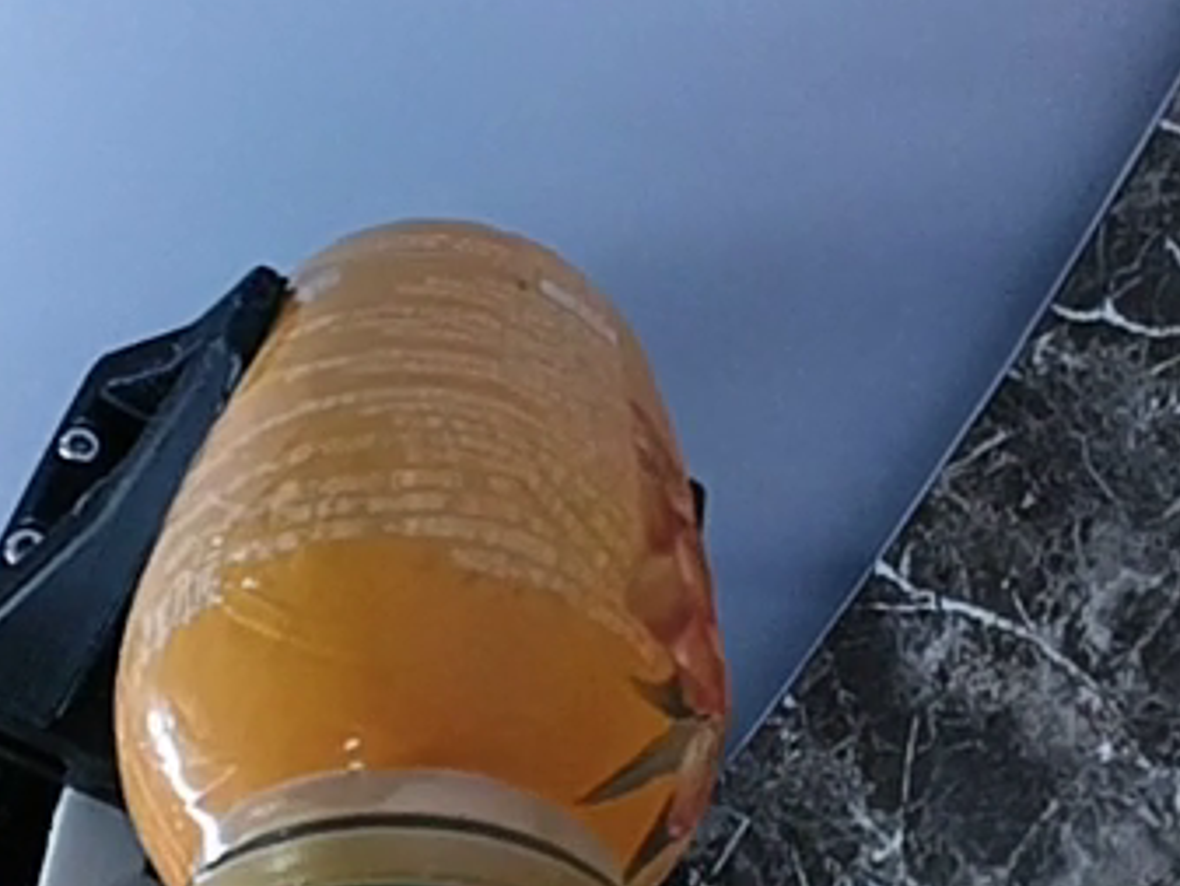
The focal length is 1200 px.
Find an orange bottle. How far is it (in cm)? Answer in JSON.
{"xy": [425, 667], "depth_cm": 9.7}
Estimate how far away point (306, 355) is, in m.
0.131
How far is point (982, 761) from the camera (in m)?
0.481
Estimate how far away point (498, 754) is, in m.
0.095
